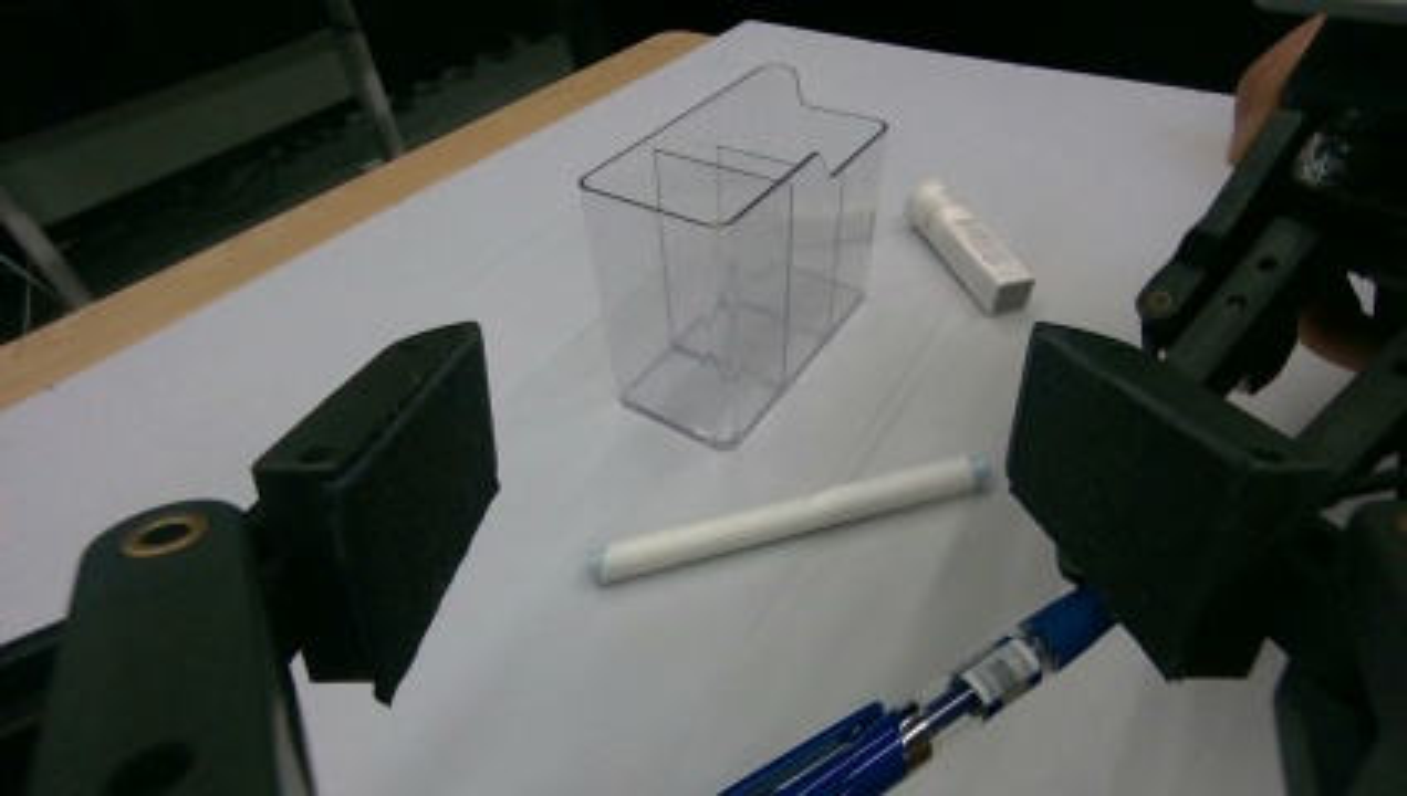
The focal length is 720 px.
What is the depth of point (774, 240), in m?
0.249
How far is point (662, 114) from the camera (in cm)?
53.0
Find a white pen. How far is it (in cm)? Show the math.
Pixel: (648, 555)
Edges: (589, 569), (990, 465)
Apparent size = √((990 - 589)² + (569 - 465)²) = 414 px
Physical size ≈ 14.9 cm
Depth = focal length × physical size / apparent size = 720 × 14.9 / 414 = 25.9 cm
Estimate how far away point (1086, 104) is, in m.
0.501
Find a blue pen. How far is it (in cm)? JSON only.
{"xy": [861, 754], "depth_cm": 13.7}
